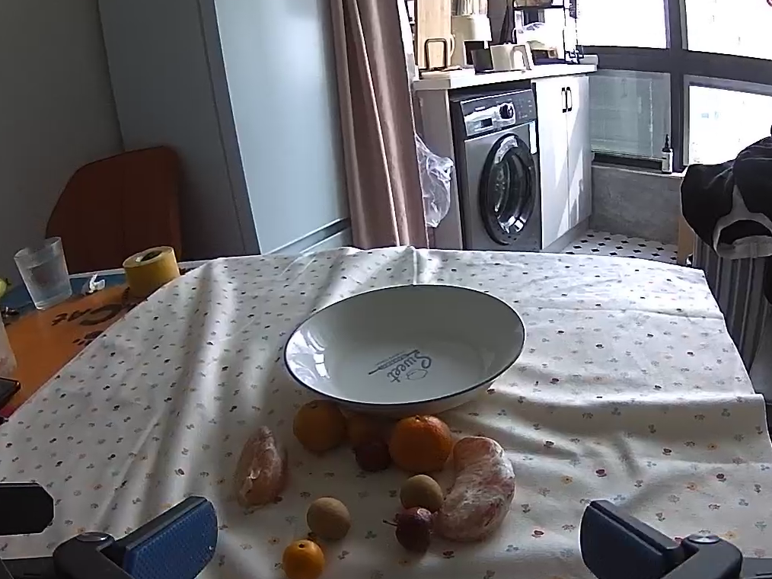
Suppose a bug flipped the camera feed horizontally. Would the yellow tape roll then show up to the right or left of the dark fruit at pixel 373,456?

right

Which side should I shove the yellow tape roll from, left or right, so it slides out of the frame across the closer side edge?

right

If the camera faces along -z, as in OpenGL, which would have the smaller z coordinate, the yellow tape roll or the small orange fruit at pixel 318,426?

the yellow tape roll

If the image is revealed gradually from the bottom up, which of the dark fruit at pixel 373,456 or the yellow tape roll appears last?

the yellow tape roll

